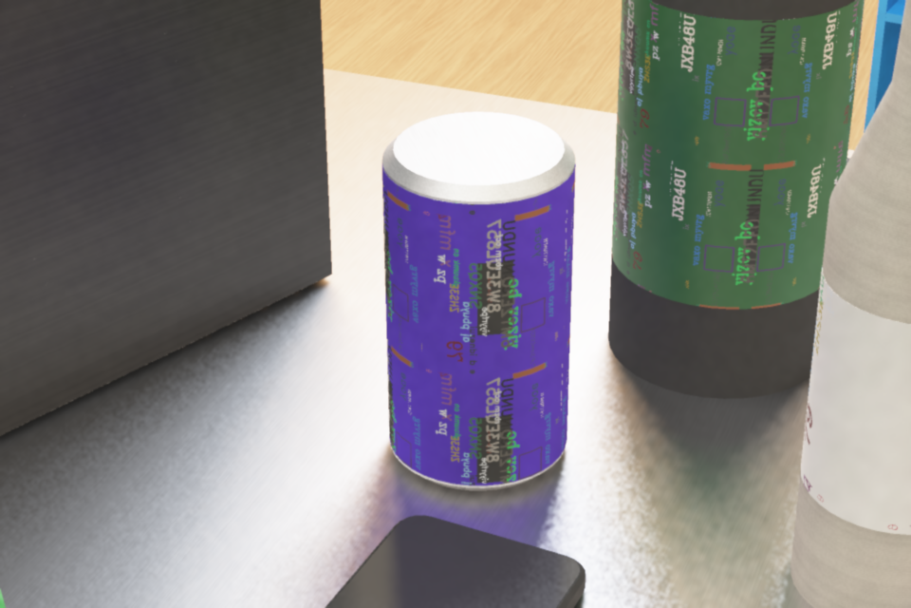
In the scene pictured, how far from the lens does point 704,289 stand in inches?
27.44

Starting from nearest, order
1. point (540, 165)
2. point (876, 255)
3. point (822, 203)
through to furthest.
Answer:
point (876, 255), point (540, 165), point (822, 203)

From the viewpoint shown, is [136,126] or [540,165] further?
[136,126]

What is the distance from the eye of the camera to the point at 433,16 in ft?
9.589

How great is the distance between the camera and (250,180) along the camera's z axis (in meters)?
0.745

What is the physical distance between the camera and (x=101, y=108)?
0.676 metres

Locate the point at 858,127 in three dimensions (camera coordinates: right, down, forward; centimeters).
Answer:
(55.3, -24.2, 255.3)

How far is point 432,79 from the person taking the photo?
2706mm

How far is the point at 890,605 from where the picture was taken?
592 mm

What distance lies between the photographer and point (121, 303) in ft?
2.351

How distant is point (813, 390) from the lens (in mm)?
584

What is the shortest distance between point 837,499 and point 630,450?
0.119 m

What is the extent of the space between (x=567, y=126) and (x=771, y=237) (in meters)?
0.268

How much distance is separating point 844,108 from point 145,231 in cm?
26.6

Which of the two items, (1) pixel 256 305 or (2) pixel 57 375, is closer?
(2) pixel 57 375

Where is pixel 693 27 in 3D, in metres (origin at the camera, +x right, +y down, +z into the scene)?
(0.083, -0.097, 0.649)

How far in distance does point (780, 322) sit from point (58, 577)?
0.927 feet

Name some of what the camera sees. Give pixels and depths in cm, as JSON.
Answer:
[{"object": "can", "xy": [478, 297], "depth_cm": 62.3}]
